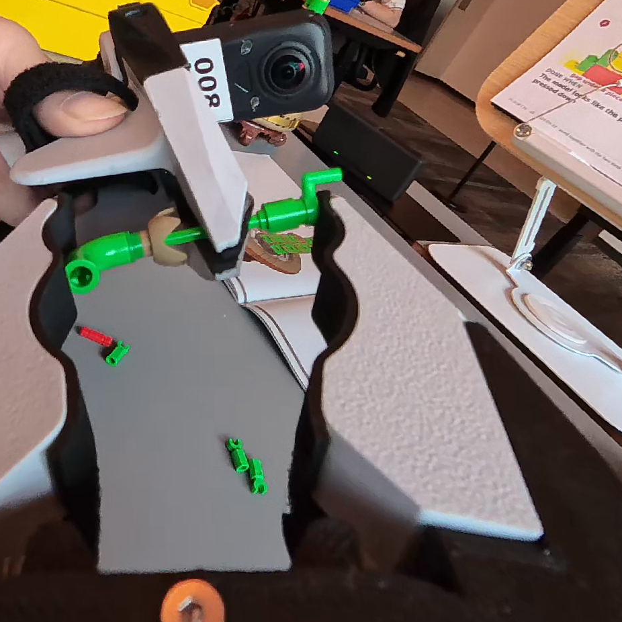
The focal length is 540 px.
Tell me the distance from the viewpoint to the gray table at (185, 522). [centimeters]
Around 21.5 cm

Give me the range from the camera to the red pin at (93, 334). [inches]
Around 9.7 in

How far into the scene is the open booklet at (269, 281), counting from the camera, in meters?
Around 0.364 m

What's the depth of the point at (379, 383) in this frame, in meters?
Around 0.085 m

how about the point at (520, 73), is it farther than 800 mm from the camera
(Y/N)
N

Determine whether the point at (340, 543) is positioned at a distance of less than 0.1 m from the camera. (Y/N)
Y

